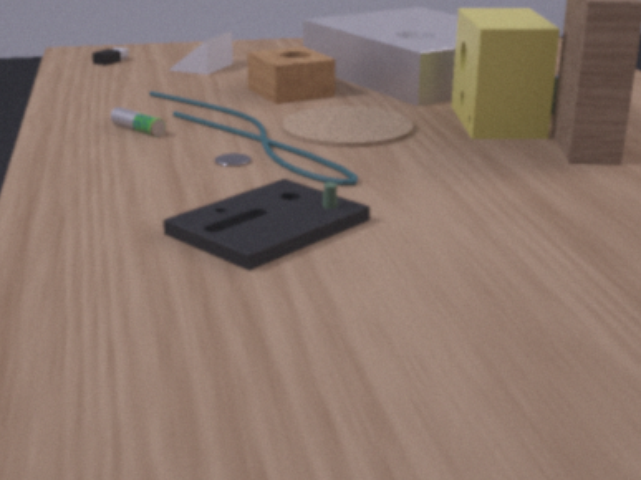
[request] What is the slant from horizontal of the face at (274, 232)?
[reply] ~0 degrees.
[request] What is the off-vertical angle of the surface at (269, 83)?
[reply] ~0 degrees.
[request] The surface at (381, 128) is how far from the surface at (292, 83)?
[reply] ~0.116 metres.
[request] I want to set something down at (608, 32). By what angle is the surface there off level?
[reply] ~90 degrees.
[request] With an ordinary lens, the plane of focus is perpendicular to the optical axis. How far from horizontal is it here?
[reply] ~67 degrees.
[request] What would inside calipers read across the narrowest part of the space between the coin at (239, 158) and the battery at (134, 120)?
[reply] ~0.071 metres.
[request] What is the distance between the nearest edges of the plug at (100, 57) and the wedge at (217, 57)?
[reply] ~0.062 metres.
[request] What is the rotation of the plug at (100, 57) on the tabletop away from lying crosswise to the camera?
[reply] ~59 degrees.
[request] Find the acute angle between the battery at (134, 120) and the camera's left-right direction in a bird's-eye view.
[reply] ~41 degrees.
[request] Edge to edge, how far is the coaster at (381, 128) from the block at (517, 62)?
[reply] ~0.041 metres.
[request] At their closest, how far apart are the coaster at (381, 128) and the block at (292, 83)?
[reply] ~0.039 metres.
